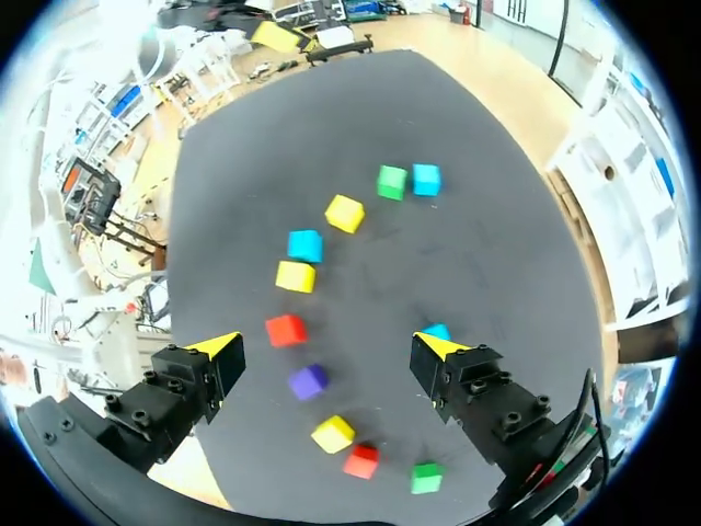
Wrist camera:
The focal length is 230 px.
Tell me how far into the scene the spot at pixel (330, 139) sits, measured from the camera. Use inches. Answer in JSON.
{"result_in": 13.7}
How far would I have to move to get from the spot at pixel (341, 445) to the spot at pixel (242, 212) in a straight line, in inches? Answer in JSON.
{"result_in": 13.7}
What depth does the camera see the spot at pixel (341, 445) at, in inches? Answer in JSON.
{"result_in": 7.4}
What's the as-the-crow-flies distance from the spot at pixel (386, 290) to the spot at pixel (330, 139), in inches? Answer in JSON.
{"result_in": 10.1}
